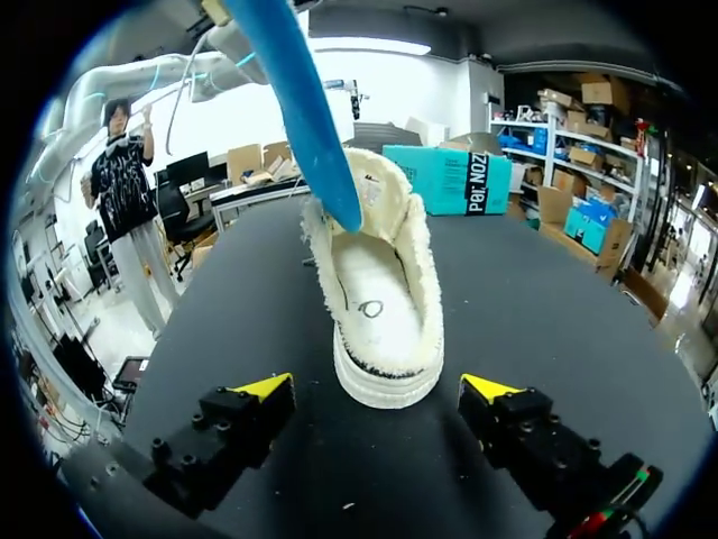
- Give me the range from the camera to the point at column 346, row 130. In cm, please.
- 272.4 cm.
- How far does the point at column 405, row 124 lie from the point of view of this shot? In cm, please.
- 296.7 cm.
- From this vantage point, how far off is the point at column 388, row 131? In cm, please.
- 283.0 cm.
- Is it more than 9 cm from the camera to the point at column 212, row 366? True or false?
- True.
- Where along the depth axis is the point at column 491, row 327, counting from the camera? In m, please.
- 0.200 m.
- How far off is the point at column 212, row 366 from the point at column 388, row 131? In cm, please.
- 352.4 cm.
